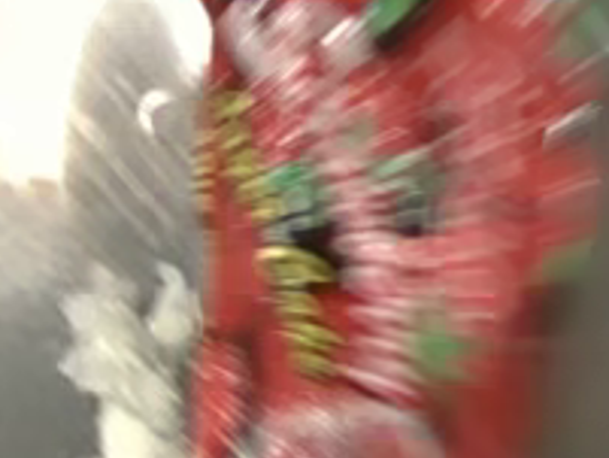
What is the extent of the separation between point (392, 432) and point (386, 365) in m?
0.010

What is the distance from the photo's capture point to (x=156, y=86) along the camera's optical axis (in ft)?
0.695

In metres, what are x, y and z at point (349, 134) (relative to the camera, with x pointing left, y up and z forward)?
(-0.008, 0.014, 0.155)

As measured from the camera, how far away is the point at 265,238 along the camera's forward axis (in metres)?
0.164

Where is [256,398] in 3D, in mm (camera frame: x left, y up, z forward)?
(7, -27, 165)

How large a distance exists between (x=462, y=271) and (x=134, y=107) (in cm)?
9.2

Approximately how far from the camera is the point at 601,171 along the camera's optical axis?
211mm

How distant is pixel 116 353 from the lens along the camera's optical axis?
0.190 meters

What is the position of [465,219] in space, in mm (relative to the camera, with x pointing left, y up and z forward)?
(-24, 1, 145)

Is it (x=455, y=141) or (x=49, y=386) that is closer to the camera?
(x=455, y=141)

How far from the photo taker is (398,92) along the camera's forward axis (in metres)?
0.151

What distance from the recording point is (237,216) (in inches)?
6.65

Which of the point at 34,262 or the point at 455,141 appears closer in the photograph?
the point at 455,141

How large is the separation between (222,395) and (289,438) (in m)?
0.016

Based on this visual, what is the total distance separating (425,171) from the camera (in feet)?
0.486

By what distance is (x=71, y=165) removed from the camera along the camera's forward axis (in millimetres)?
210

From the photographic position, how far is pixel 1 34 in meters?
0.213

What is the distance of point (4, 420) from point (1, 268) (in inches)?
1.14

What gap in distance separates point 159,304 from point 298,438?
55mm

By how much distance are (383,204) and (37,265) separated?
0.275ft
